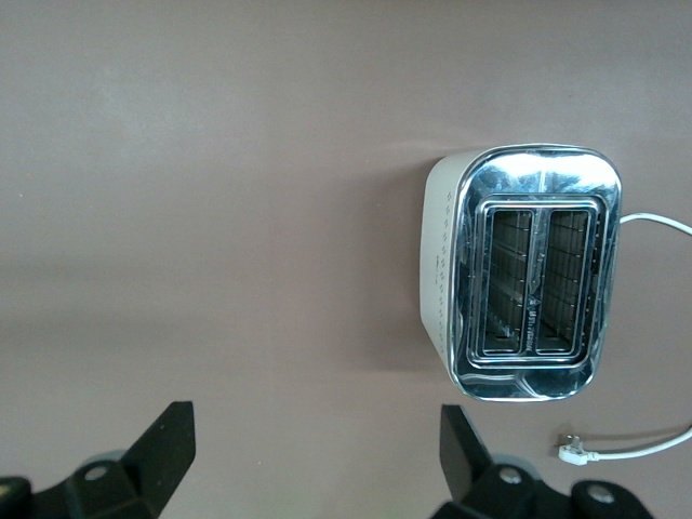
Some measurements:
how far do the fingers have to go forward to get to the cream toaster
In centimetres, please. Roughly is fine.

22

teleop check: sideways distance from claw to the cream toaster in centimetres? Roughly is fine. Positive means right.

+18

